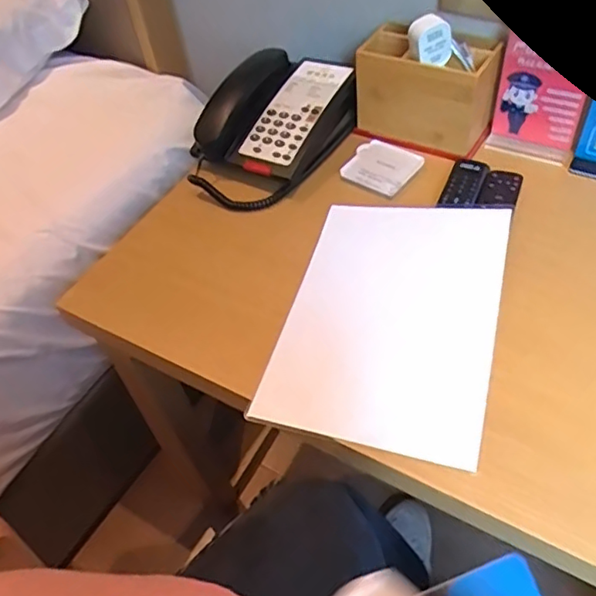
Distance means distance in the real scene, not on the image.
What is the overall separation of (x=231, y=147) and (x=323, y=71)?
0.559ft

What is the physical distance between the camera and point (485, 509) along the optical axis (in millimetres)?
477

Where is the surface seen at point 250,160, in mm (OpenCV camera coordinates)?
(-64, -186, 770)

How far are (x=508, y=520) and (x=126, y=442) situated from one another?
0.718 metres

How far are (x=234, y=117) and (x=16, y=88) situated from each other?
46.0cm

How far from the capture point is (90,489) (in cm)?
95.7

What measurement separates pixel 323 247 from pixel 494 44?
332 mm

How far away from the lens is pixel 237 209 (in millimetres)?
736

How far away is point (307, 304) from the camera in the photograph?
0.636 meters

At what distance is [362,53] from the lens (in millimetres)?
727

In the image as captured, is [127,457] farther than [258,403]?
Yes

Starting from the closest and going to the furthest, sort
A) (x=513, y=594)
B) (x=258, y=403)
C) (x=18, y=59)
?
(x=513, y=594)
(x=258, y=403)
(x=18, y=59)

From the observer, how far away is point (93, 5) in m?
0.993

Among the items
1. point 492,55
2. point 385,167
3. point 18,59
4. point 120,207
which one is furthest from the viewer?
point 18,59

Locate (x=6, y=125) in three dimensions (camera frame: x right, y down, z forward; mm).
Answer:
(-476, -282, 934)

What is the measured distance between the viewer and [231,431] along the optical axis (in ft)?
3.836

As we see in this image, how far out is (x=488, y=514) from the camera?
1.557ft

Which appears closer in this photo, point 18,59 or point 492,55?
point 492,55

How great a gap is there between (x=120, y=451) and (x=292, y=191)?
0.565 metres

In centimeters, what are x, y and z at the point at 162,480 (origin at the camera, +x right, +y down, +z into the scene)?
(-27.2, 36.7, 114.7)

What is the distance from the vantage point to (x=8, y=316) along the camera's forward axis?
70.0 cm

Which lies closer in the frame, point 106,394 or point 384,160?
point 384,160

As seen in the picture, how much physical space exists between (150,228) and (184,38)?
1.729 feet
